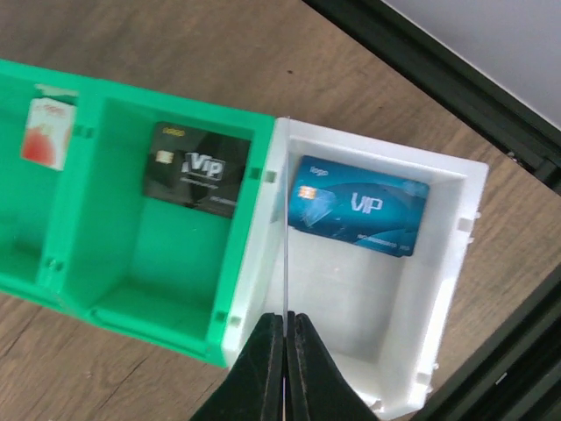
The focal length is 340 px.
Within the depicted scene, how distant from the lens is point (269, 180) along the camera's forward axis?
0.656 feet

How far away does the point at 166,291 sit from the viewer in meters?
0.292

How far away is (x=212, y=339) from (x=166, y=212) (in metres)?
0.126

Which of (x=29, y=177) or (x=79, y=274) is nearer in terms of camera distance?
(x=79, y=274)

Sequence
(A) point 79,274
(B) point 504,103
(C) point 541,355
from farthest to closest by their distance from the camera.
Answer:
1. (B) point 504,103
2. (C) point 541,355
3. (A) point 79,274

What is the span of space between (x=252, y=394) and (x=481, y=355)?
272mm

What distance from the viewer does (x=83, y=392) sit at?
0.309 metres

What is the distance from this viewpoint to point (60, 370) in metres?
0.312

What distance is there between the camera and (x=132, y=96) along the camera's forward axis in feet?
0.696

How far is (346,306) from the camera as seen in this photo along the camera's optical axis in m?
0.271

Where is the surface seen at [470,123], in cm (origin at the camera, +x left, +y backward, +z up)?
(-15.6, -27.6, 7.1)

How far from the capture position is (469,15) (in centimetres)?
24.7

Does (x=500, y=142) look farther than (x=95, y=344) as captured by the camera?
No

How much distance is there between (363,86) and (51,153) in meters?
0.270

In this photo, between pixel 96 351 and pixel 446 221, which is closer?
pixel 446 221

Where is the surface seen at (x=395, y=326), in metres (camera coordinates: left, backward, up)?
(-0.085, -0.248, -0.085)

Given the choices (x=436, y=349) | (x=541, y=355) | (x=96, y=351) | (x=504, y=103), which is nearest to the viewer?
(x=436, y=349)

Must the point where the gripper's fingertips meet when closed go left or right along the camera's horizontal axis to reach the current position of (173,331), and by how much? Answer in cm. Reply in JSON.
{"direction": "left", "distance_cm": 7.8}

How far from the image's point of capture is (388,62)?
0.283 meters

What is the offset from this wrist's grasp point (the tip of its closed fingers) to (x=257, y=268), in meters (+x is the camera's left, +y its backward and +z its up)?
(0.014, -0.107, 0.000)

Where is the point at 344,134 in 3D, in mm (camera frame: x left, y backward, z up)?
(-38, -194, 43)

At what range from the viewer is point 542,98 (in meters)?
0.265

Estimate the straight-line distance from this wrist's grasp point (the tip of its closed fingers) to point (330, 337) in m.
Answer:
0.194

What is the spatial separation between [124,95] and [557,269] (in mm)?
330

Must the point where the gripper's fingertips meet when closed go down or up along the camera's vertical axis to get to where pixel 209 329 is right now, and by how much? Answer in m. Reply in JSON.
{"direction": "down", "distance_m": 0.038}

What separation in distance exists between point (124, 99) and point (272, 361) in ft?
0.655

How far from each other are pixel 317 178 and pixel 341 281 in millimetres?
84
